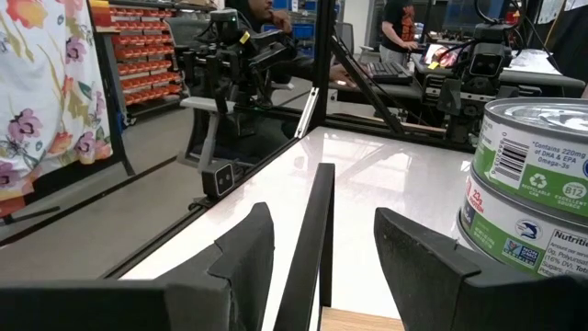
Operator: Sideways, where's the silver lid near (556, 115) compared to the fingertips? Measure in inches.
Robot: right: 4.5
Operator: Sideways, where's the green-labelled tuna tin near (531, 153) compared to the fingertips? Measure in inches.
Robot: right: 3.2
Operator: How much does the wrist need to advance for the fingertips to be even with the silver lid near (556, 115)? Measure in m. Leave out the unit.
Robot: 0.046
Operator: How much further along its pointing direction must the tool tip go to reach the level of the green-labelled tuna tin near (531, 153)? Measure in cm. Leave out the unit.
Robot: 1.6
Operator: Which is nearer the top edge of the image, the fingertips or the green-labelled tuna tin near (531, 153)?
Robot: the green-labelled tuna tin near (531, 153)
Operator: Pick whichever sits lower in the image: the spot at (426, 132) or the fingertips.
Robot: the fingertips
